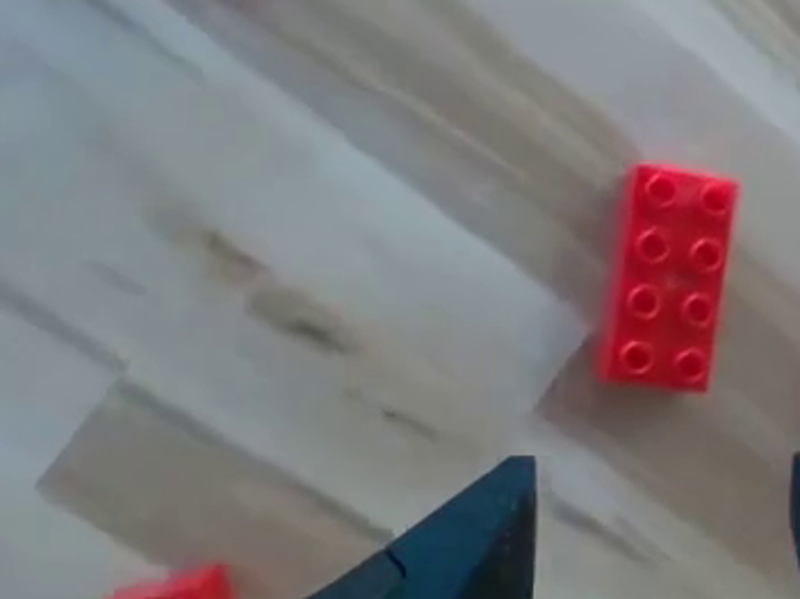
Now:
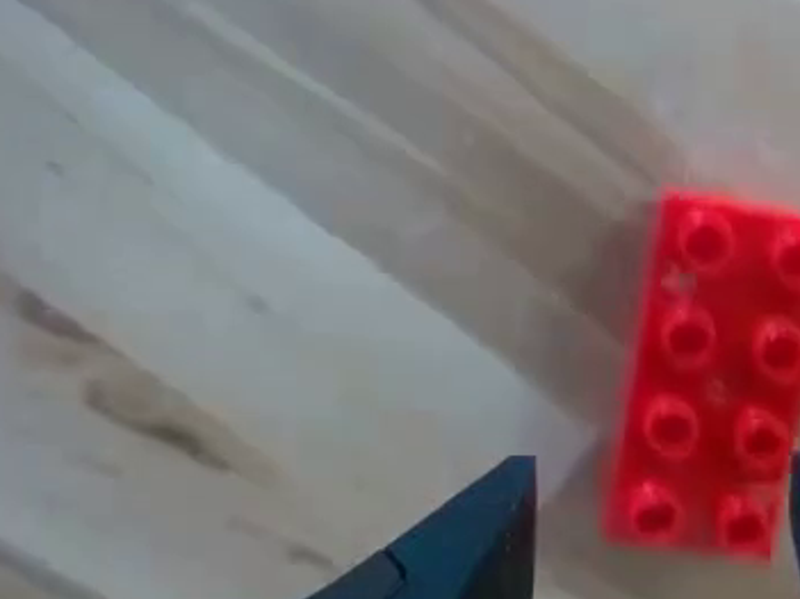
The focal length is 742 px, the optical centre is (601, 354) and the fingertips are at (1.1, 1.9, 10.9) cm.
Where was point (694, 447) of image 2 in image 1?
[657, 312]
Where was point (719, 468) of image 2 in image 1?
[673, 326]
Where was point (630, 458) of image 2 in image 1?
[619, 322]
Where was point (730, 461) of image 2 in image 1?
[679, 322]
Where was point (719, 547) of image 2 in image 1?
[675, 379]
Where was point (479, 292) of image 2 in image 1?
[517, 234]
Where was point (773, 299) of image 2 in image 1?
[702, 223]
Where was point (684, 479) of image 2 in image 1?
[652, 333]
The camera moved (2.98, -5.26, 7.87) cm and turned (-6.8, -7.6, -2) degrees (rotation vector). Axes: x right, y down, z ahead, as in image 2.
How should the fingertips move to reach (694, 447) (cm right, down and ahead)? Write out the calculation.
Same point in image 1: (657, 312)
Lens distortion: small
Without the rotation = (657, 312) rotated by (6.8, 7.6, 2) degrees = (762, 225)
Disparity in y = 225 - 447 = -222 px
Pixels from centre = 225 - 354 = -129 px
Depth = (focal length * move down - pixels from centre * move ahead) / disparity = (742 * (-5.26) - (-129) * 7.87) / (-222) = (-3902.92 - (-1015.23)) / (-222) = -2887.69 / (-222) = 13.0 cm
Right of the camera = (x - centre x) * depth / focal length = (694 - 601) * 13.0 / 742 = 1.6 cm
Down from the camera = (y - centre y) * depth / focal length = (447 - 354) * 13.0 / 742 = 1.6 cm
From the fingertips = (right, down, depth) - fingertips = (1.6, 1.6, 13.0) - (1.1, 1.9, 10.9) = (0.5, -0.3, 2.1) cm
Would closing now pinch that exact spot? no
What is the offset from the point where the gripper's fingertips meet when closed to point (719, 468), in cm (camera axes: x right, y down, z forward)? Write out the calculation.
Same point in image 1: (673, 326)
Lens distortion: small
Without the rotation = (673, 326) rotated by (6.8, 7.6, 2) degrees = (778, 240)
Disparity in y = 240 - 468 = -228 px
Pixels from centre = 240 - 354 = -114 px
Depth = (focal length * move down - pixels from centre * move ahead) / disparity = (742 * (-5.26) - (-114) * 7.87) / (-228) = (-3902.92 - (-897.18)) / (-228) = -3005.74 / (-228) = 13.2 cm
Right of the camera = (x - centre x) * depth / focal length = (719 - 601) * 13.2 / 742 = 2.1 cm
Down from the camera = (y - centre y) * depth / focal length = (468 - 354) * 13.2 / 742 = 2.0 cm
From the fingertips = (right, down, depth) - fingertips = (2.1, 2.0, 13.2) - (1.1, 1.9, 10.9) = (1.0, 0.1, 2.3) cm
Would closing now pinch that exact spot? no
